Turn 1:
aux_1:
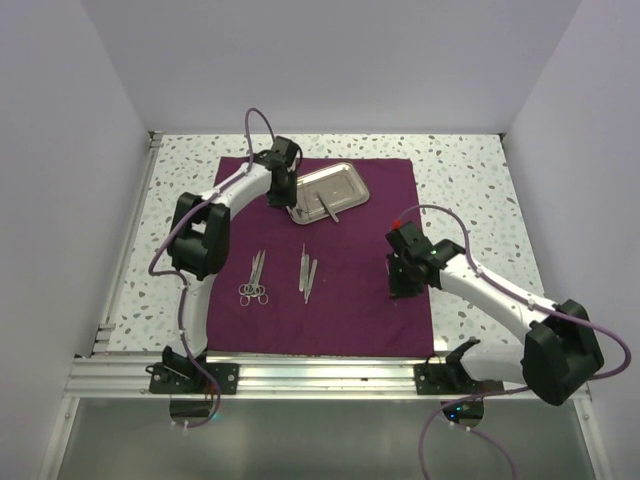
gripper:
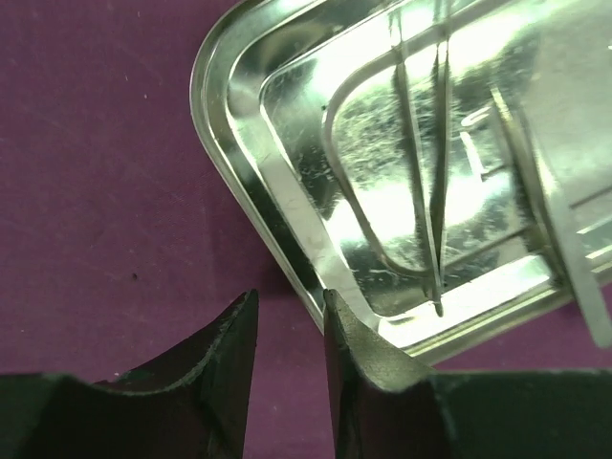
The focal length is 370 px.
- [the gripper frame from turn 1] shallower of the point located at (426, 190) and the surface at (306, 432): point located at (426, 190)
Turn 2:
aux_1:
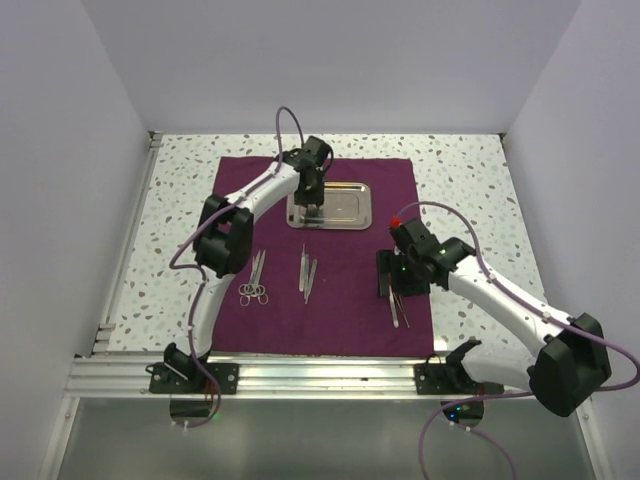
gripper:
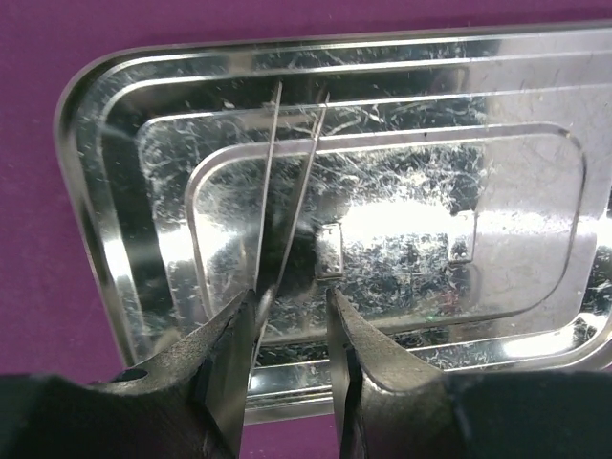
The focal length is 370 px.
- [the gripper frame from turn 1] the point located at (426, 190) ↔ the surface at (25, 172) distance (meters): 0.156
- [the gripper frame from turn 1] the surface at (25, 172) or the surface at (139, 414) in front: surface at (139, 414)
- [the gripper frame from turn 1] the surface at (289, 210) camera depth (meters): 0.149
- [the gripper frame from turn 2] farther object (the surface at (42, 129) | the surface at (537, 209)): surface at (537, 209)
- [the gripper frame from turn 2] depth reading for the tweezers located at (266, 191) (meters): 0.150
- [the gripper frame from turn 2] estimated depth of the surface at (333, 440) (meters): 0.202
